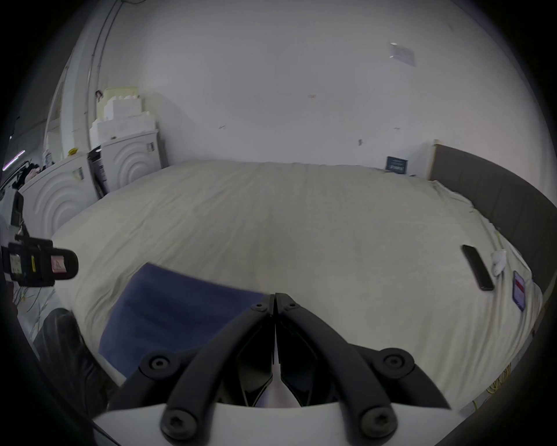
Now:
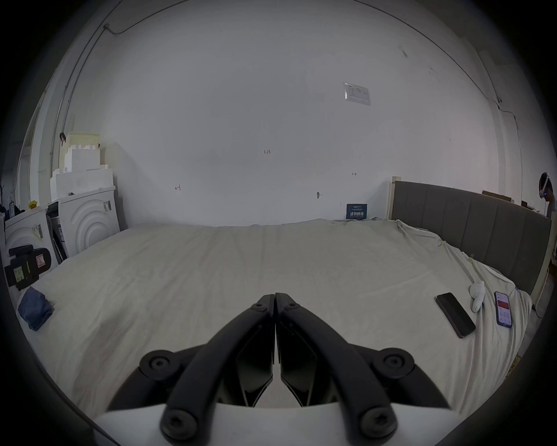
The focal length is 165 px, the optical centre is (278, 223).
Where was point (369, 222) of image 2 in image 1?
[408, 177]
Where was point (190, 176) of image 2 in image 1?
[235, 116]
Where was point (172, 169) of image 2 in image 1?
[217, 110]
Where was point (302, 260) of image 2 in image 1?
[342, 189]
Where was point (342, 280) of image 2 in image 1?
[378, 207]
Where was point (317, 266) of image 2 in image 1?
[356, 195]
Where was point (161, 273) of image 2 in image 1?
[209, 190]
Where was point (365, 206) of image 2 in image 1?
[405, 161]
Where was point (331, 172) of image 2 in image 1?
[374, 122]
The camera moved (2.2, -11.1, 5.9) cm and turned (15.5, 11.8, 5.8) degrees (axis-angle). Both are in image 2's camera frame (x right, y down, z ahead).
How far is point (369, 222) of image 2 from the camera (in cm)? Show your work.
In image 1: (408, 177)
Lens distortion: too large to triangulate
Depth ≈ 97.5 cm
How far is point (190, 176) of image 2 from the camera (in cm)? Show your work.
In image 1: (235, 116)
Lens distortion: too large to triangulate
Depth ≈ 100.3 cm
